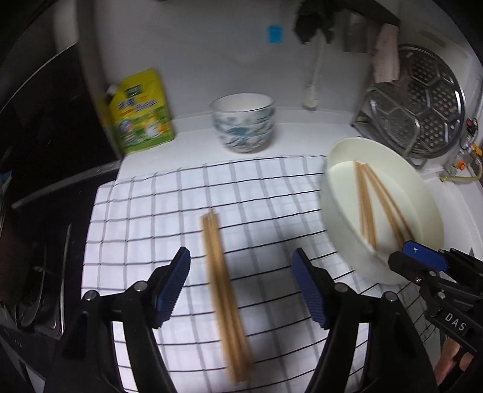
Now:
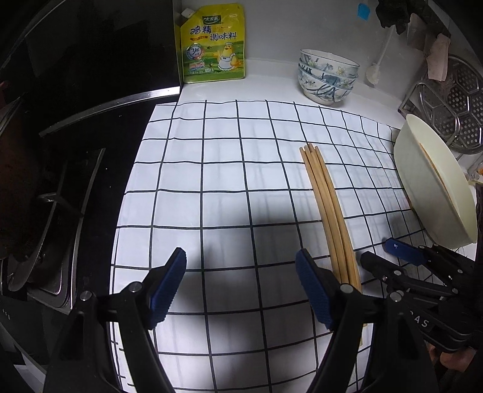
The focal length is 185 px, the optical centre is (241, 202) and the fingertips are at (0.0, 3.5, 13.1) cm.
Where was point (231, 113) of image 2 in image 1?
[150, 190]
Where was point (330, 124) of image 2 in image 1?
[241, 179]
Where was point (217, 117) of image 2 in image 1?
[139, 196]
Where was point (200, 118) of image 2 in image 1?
[128, 198]
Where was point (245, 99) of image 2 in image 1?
[163, 171]
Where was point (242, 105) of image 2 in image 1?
[159, 180]
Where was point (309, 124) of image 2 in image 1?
[216, 186]
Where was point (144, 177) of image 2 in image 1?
[93, 254]
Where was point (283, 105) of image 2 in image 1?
[194, 170]
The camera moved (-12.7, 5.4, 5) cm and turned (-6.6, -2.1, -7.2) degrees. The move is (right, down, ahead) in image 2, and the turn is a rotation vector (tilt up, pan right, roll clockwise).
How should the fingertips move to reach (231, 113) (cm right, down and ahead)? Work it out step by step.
Match in image 1: (150, 190)
Lens distortion: too large to triangulate
Depth: about 24.1 cm
Right of the camera: about -1.3 cm
Down from the camera: about -12.7 cm
Offset = (right, down, depth) - fingertips = (-1.3, -12.7, 24.1) - (0.0, 3.5, 13.1) = (-1.3, -16.2, 11.0) cm
Between the fingers? no
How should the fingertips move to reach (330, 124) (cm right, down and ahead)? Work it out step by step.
Match in image 1: (241, 179)
Lens distortion: too large to triangulate
Depth: about 25.9 cm
Right of the camera: about 14.6 cm
Down from the camera: about -12.8 cm
Offset = (right, down, depth) - fingertips = (14.6, -12.8, 25.9) - (0.0, 3.5, 13.1) = (14.6, -16.3, 12.8) cm
Between the fingers? no
